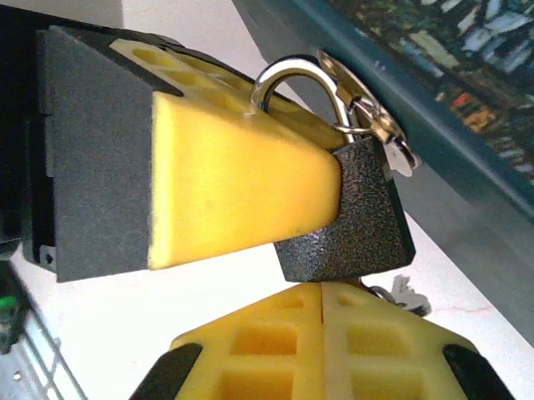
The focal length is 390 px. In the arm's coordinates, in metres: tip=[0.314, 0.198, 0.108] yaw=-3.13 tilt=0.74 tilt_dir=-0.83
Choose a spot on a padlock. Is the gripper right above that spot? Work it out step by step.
Padlock: pixel (354, 221)
Going straight down, the gripper lands at: (432, 248)
Error right in the picture ~ 0.012 m (measured in the arm's xy plane; from this camera angle, the point appears left of the landing spot)
Error up in the picture ~ 0.021 m
Picture right, in the arm's axes = (cos(yaw), sin(yaw)) = (cos(-3.13), sin(-3.13)) = (-1.000, -0.012)
Picture up, in the arm's axes = (-sin(yaw), cos(yaw)) = (0.012, -1.000)
Move = error right * picture right + error up * picture up = 0.012 * (-1.000, -0.012) + 0.021 * (0.012, -1.000) = (-0.012, -0.021) m
Target = tip + move = (0.314, 0.198) + (-0.012, -0.021) = (0.302, 0.177) m
Length of the move = sqrt((-0.012)**2 + (-0.021)**2) = 0.024 m
Lined up (within 0.02 m)? 0.024 >= 0.02, so no
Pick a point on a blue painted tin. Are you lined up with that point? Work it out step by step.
Blue painted tin: pixel (478, 22)
Going straight down, the gripper lands at: (432, 248)
Error right in the picture ~ 0.039 m
Error up in the picture ~ 0.056 m
Picture right, in the arm's axes = (cos(yaw), sin(yaw)) = (cos(-3.13), sin(-3.13)) = (-1.000, -0.012)
Picture up, in the arm's axes = (-sin(yaw), cos(yaw)) = (0.012, -1.000)
Move = error right * picture right + error up * picture up = 0.039 * (-1.000, -0.012) + 0.056 * (0.012, -1.000) = (-0.038, -0.056) m
Target = tip + move = (0.314, 0.198) + (-0.038, -0.056) = (0.276, 0.142) m
Length of the move = sqrt((-0.038)**2 + (-0.056)**2) = 0.068 m
Lined up (within 0.02 m)? 0.068 >= 0.02, so no
